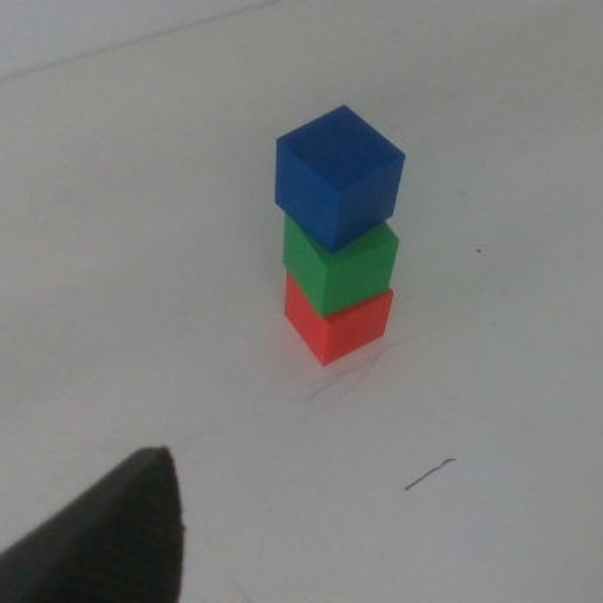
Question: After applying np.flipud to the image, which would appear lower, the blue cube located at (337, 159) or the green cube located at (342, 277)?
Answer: the blue cube

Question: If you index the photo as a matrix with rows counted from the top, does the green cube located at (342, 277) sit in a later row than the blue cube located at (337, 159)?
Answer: yes

